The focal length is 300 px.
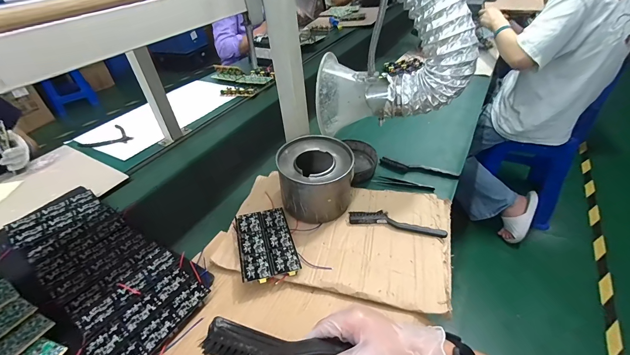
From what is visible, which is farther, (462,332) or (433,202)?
(462,332)

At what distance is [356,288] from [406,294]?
0.075 metres

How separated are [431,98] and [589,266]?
4.065ft

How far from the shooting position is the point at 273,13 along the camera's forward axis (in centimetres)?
46.6

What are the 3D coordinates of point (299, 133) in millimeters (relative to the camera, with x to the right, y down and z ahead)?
(-30, -86, 582)

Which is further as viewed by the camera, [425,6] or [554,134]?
[554,134]

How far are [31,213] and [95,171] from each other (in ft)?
0.524

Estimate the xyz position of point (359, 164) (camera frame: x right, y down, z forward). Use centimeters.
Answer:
(10.6, -3.2, 70.1)

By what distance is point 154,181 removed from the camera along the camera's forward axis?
0.751 m

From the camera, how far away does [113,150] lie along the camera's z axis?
2.764 ft

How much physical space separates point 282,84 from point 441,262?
407 millimetres

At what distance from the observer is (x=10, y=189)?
74.0cm

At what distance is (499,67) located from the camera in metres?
1.337

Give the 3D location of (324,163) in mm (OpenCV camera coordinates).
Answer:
(19, -28, 608)

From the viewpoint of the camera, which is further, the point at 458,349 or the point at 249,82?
the point at 249,82

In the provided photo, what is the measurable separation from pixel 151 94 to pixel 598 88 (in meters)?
1.461

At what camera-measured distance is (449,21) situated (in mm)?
463

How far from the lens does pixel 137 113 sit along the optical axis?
3.310 ft

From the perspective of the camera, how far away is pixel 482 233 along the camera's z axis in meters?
1.398

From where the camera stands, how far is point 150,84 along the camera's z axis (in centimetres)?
75.7

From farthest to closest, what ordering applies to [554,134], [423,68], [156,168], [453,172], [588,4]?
[554,134]
[588,4]
[156,168]
[453,172]
[423,68]

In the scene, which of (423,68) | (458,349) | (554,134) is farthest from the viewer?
(554,134)

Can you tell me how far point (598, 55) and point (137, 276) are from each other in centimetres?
142.9
